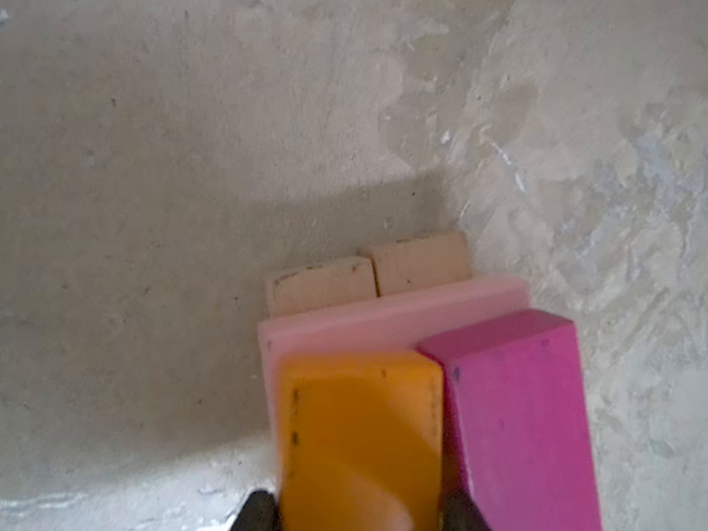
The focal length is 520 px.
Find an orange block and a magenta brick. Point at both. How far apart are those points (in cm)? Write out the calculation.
Orange block: at (359, 487), depth: about 8.6 cm
Magenta brick: at (518, 439), depth: about 9.9 cm
Gap in the image plane: about 3.1 cm
Depth gap = 9.9 - 8.6 = 1.3 cm
Total distance = sqrt(gap in the image plane^2 + depth gap^2) = sqrt(3.1^2 + 1.3^2) = 3.4 cm
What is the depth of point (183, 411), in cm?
12.5
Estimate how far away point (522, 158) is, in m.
0.150
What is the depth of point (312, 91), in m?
0.132
